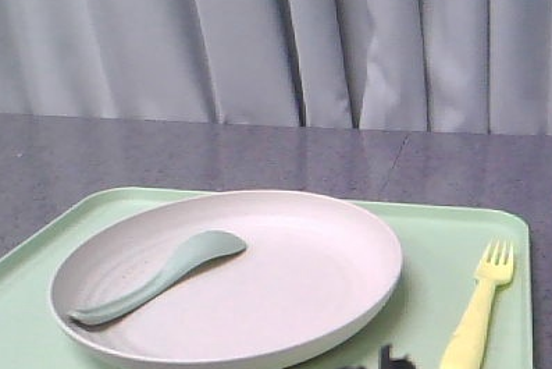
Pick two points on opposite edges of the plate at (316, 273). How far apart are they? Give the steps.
Real size ≈ 21.7 cm
Edges: (52, 314), (402, 256)
Size in pixels = √((402 − 52)² + (314 − 256)²) = 355 px
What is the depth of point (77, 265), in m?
0.464
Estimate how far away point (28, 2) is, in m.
0.823
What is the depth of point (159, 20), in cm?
80.0
